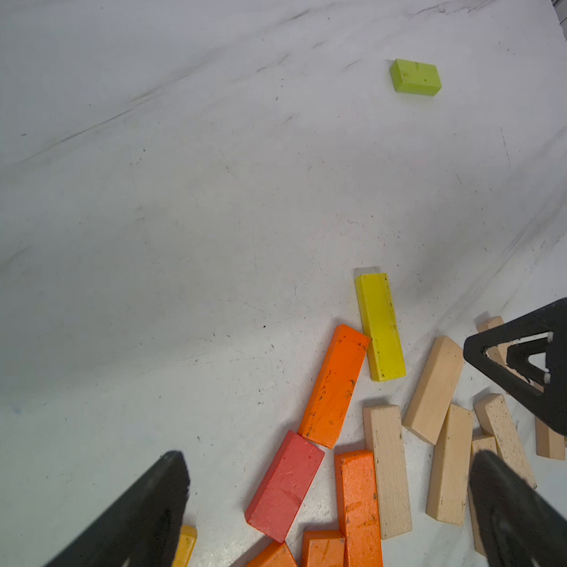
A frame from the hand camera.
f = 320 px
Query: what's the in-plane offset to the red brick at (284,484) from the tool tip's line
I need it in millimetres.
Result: 26 millimeters left and 130 millimeters down
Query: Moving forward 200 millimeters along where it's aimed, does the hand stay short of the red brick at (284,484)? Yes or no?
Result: No
